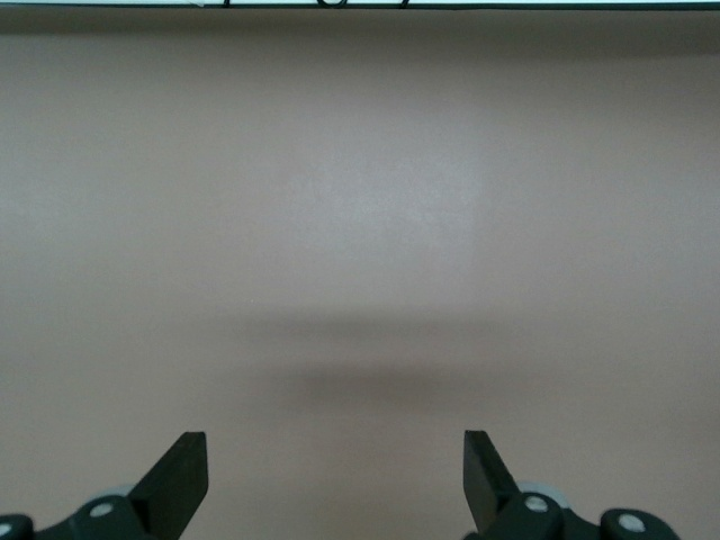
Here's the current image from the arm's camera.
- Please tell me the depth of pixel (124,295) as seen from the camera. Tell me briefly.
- In this image, the depth of pixel (124,295) is roughly 55.9 cm.
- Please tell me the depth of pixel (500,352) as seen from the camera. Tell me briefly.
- In this image, the depth of pixel (500,352) is roughly 54.4 cm.
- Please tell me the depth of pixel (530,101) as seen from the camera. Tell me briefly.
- In this image, the depth of pixel (530,101) is roughly 52.8 cm.
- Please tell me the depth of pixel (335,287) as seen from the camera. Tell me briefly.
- In this image, the depth of pixel (335,287) is roughly 54.7 cm.
